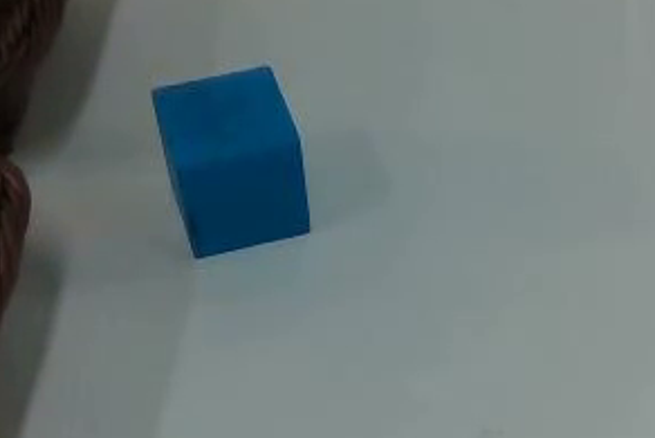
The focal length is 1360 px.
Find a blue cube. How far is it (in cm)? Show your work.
Position in the image: (225, 126)
Edge pixels: (216, 77), (254, 244)
Size in pixels = √((254 − 216)² + (244 − 77)²) = 171 px
Physical size ≈ 6.6 cm
Depth = focal length × physical size / size in pixels = 1360 × 6.6 / 171 = 52.5 cm
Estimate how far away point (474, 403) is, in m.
0.495
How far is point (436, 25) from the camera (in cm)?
64.3
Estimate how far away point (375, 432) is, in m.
0.488
